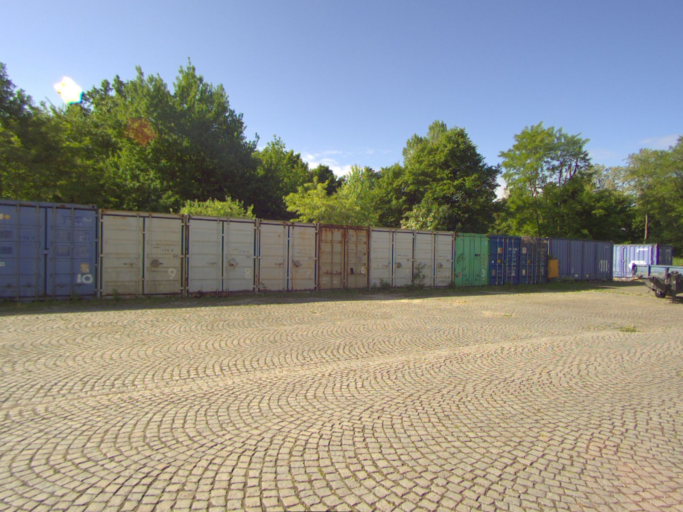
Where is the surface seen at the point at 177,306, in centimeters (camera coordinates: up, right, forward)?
(-127, -435, 1090)

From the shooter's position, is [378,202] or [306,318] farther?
[378,202]

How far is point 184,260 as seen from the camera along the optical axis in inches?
517

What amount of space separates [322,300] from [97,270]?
6618 mm

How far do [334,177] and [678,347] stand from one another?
217 feet

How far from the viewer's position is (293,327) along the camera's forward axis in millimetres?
8505

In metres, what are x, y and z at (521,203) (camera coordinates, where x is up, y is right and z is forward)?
(5.42, 19.23, 46.22)

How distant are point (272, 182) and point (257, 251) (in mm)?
24008

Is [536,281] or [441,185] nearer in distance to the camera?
[536,281]

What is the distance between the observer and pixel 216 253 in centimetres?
1374

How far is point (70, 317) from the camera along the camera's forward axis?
8667 mm

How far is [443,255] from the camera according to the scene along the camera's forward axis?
19692 mm

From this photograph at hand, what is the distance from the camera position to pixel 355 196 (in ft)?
82.5

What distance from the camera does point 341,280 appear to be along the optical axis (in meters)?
16.5

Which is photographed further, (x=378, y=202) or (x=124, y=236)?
(x=378, y=202)

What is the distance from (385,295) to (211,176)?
23.6 metres

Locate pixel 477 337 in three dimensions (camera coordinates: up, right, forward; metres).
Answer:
(-1.54, 2.66, 8.40)

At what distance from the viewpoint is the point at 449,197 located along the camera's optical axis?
43.5 metres

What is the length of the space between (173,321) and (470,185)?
35.6 metres

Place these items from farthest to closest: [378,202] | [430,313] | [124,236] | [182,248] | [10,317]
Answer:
[378,202], [182,248], [124,236], [430,313], [10,317]

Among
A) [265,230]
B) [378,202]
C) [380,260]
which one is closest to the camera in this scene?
[265,230]

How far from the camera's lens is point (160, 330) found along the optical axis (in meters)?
7.82

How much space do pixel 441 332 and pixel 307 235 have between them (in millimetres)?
8017
